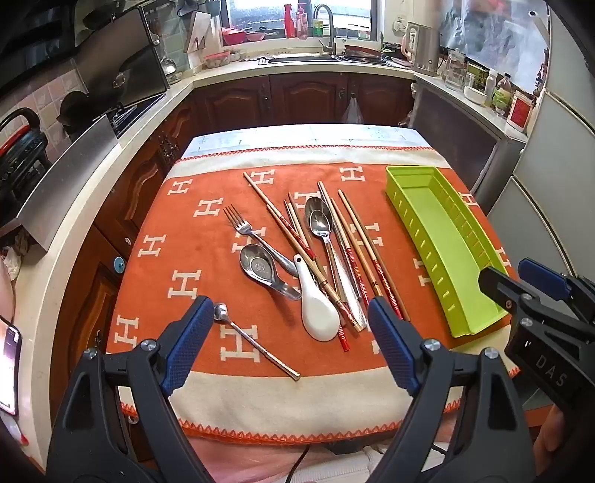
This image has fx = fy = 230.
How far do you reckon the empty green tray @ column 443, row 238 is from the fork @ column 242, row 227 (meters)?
about 0.327 metres
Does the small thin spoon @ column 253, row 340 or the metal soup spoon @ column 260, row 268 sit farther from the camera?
the metal soup spoon
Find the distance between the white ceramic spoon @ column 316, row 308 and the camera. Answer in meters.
about 0.249 metres
